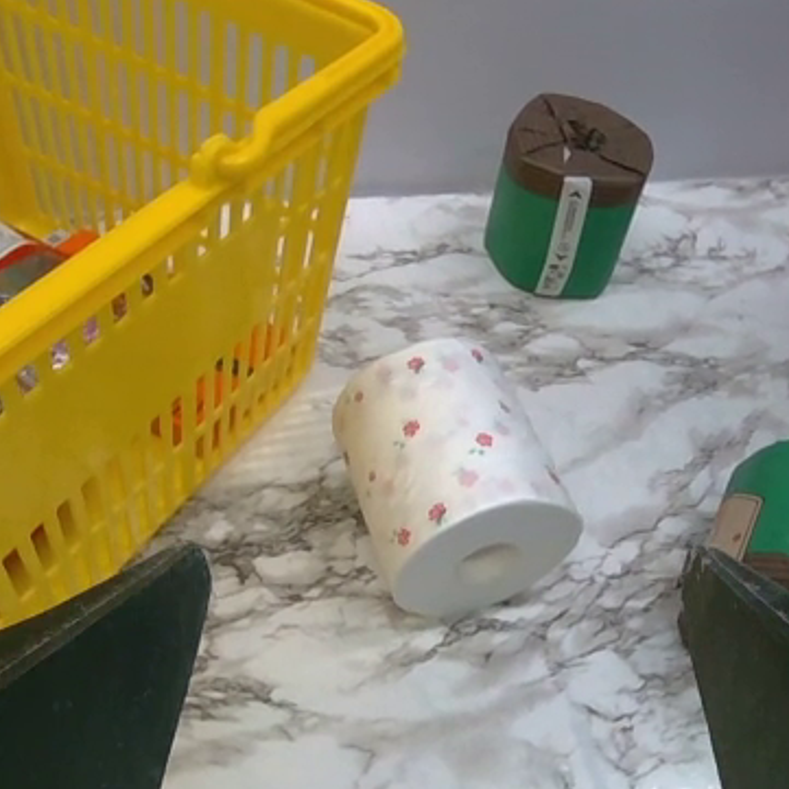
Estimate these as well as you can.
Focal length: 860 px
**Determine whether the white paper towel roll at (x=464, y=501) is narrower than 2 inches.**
no

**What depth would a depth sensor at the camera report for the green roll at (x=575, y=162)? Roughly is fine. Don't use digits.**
twenty-four inches

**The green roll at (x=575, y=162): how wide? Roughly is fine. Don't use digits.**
four inches

